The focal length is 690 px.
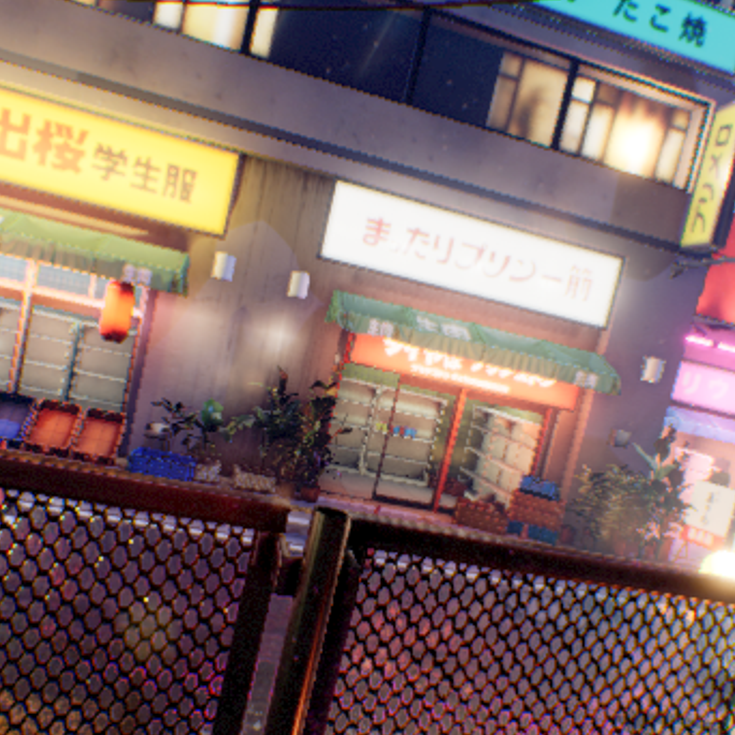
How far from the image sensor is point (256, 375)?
39.0 feet

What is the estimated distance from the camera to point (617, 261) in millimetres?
12891

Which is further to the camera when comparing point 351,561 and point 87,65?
point 87,65

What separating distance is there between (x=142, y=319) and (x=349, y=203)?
3.96 meters

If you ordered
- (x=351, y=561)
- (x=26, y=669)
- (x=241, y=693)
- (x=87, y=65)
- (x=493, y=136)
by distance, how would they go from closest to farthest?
(x=351, y=561) < (x=241, y=693) < (x=26, y=669) < (x=87, y=65) < (x=493, y=136)

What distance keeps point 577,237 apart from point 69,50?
28.8ft

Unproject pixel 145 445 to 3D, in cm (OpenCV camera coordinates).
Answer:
(-365, 132, 1116)

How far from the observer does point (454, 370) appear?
1253 cm

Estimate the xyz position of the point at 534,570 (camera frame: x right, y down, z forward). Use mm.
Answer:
(447, 551, 1816)

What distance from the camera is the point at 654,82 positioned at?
41.5 feet

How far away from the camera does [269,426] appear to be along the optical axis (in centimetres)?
1126

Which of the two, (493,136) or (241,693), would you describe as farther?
(493,136)

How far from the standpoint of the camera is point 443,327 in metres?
12.0

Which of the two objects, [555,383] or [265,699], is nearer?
[265,699]

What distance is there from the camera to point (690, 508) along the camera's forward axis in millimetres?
12741

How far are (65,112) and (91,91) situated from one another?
53cm

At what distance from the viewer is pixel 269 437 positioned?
37.2 feet

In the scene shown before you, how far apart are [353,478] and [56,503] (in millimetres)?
6658

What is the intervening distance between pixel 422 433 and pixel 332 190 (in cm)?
619

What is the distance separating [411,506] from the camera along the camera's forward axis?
1277 cm

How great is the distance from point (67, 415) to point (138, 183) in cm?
393

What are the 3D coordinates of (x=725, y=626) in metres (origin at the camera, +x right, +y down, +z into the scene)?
(5.47, 3.99, 10.31)

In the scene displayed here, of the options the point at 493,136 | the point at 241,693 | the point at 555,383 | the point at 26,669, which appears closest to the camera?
the point at 241,693
